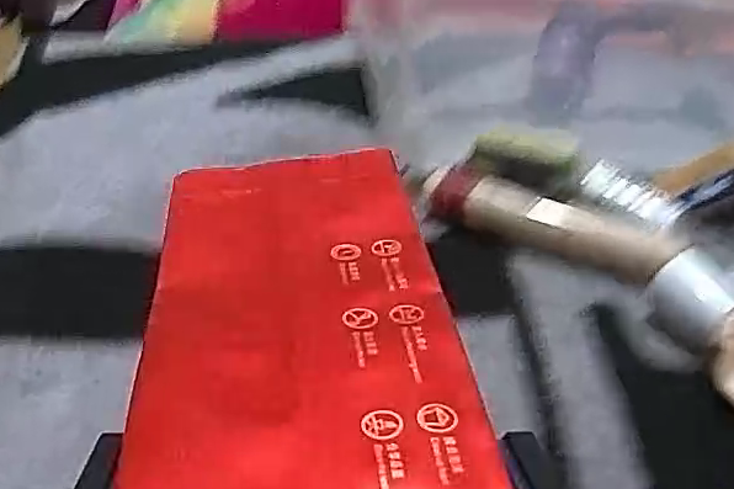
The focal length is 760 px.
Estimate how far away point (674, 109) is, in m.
0.248
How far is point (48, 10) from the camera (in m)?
0.912
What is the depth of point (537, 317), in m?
0.206
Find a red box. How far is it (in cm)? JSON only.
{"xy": [315, 402], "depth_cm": 11.2}
